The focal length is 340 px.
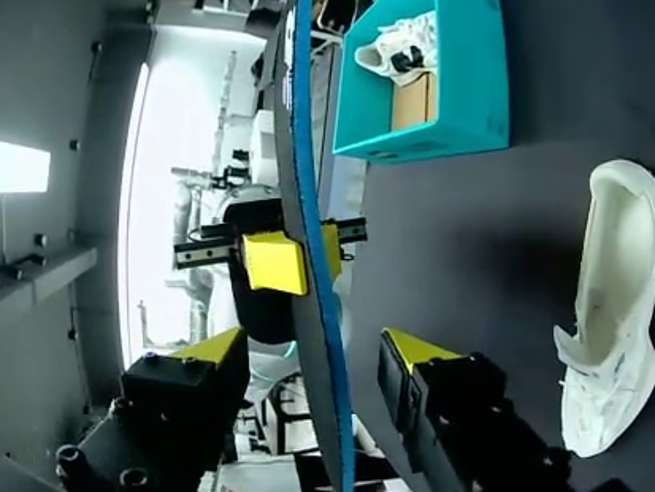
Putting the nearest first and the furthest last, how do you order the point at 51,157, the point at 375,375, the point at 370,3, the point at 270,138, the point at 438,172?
the point at 438,172, the point at 375,375, the point at 370,3, the point at 270,138, the point at 51,157

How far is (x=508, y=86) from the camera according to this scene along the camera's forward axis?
1.304 feet

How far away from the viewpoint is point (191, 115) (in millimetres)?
4088

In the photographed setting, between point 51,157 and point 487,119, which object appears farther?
point 51,157

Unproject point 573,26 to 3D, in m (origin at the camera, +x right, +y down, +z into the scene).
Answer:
(0.323, -0.266, 0.268)

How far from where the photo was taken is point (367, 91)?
2.287 feet

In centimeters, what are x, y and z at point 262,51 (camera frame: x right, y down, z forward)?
(-92.9, -277.7, 414.2)

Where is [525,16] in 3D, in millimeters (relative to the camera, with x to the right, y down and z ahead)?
(300, -324, 339)

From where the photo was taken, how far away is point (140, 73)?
3.753m

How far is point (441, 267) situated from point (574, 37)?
16.84 inches

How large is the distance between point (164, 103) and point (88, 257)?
245.8 cm

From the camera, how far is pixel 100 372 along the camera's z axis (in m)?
4.369

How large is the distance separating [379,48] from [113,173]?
4658mm

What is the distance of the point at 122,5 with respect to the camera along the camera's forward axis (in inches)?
126.01

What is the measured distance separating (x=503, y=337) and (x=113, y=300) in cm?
525.2

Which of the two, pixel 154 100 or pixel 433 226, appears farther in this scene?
pixel 154 100

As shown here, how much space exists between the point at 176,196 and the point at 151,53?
149.72 inches

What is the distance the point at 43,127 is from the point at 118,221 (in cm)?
179.5

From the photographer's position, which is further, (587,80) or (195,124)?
(195,124)

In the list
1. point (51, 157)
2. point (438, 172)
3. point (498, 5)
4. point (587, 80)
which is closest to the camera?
point (587, 80)

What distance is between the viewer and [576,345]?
180 mm

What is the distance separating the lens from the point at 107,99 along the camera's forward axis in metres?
3.669

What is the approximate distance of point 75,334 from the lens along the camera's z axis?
4005 mm
